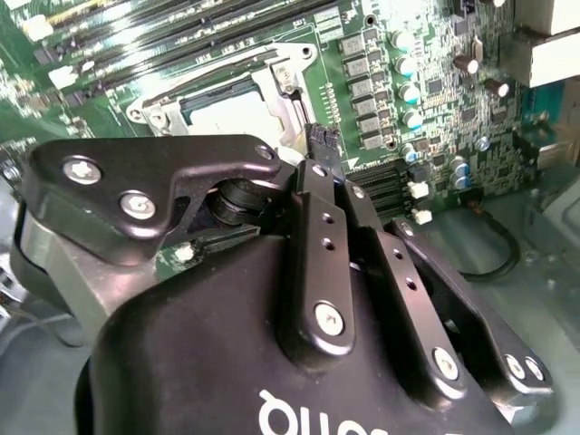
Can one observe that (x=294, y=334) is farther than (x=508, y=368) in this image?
No

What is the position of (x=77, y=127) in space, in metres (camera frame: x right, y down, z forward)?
(-0.114, -0.048, 0.193)

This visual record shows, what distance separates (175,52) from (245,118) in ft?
0.15

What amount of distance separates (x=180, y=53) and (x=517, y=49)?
0.512 ft

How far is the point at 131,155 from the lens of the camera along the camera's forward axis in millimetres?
85

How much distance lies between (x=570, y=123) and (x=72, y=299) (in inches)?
8.63

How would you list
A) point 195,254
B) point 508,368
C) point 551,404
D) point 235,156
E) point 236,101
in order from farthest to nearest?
point 195,254 → point 236,101 → point 551,404 → point 235,156 → point 508,368

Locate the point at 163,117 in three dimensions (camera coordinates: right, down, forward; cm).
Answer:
(-6.4, -5.1, 18.5)

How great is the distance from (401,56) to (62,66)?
0.538 ft

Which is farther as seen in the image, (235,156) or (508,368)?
(235,156)

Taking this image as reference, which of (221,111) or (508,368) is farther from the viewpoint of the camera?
(221,111)

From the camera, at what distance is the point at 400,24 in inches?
6.60

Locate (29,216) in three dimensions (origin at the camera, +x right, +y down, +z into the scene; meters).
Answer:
(-0.052, 0.000, 0.072)

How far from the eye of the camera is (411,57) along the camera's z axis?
17.5cm

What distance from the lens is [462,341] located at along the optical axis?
101 millimetres

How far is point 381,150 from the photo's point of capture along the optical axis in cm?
20.7

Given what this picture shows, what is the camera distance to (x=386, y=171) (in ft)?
0.69

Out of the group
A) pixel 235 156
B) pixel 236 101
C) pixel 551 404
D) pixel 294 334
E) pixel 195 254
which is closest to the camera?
pixel 294 334

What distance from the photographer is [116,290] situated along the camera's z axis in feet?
0.23

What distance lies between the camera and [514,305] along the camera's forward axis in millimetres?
171

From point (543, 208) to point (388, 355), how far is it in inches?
5.91

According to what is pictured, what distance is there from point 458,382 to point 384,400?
0.61 inches

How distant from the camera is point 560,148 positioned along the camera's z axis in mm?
179
